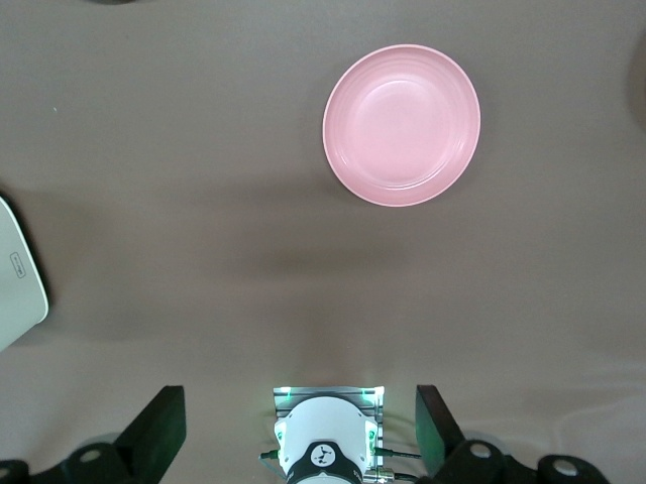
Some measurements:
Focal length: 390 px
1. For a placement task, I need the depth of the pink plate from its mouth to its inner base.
1.9 centimeters
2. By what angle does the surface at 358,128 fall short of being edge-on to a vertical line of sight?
84 degrees
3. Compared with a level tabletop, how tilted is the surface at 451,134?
21 degrees
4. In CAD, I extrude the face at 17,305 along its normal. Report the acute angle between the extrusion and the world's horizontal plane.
5 degrees
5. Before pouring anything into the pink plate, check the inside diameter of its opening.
18.4 centimeters
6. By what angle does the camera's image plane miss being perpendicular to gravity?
22 degrees
